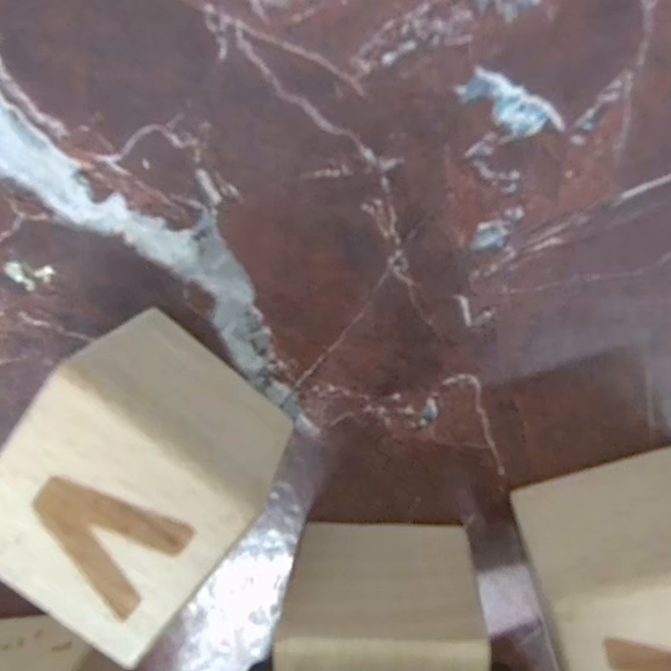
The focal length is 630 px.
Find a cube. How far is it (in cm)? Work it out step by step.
Pixel: (124, 488)
Edges: (28, 407), (224, 555)
Apparent size = sqrt((224 - 28)^2 + (555 - 407)^2) = 246 px
True size ≈ 3.0 cm
Distance from the camera = focal length * true size / apparent size = 630 * 3.0 / 246 = 7.7 cm
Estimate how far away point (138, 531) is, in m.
0.080
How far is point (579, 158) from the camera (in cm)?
9.7
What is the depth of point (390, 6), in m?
0.092
